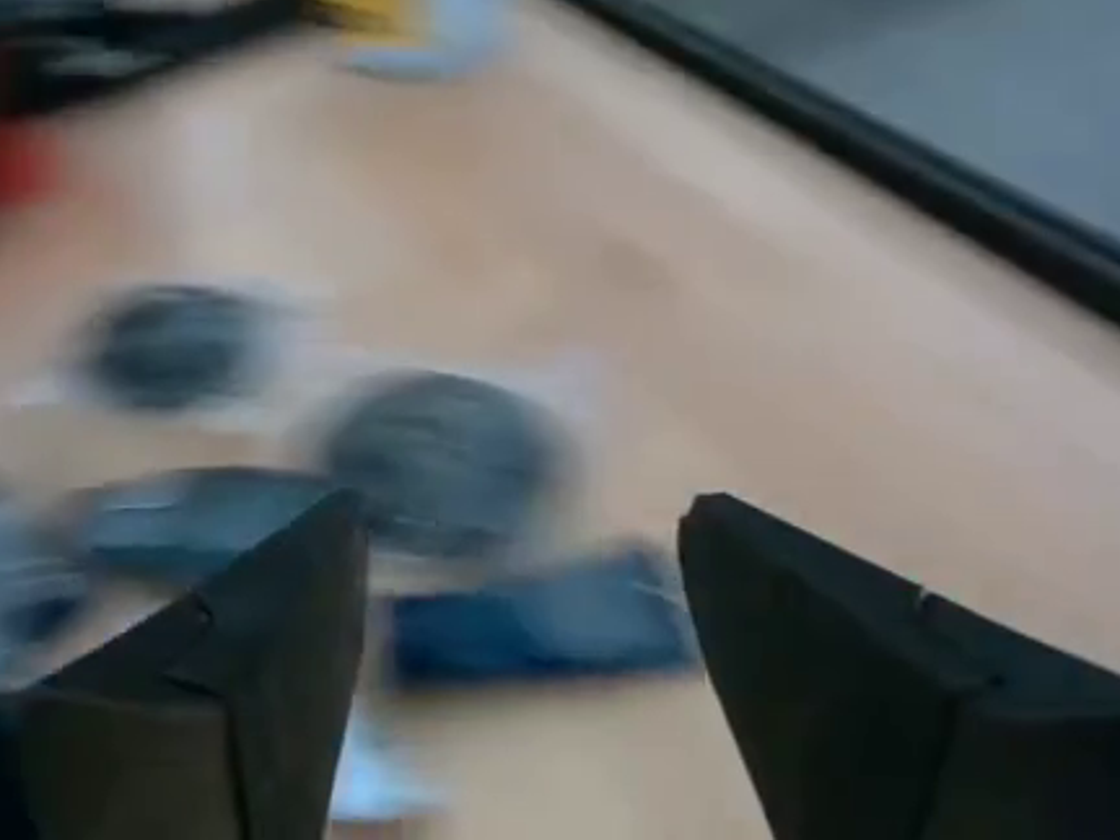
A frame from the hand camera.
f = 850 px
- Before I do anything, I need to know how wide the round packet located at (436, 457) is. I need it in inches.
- 3.3 inches
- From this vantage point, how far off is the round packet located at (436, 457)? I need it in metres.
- 0.303 metres
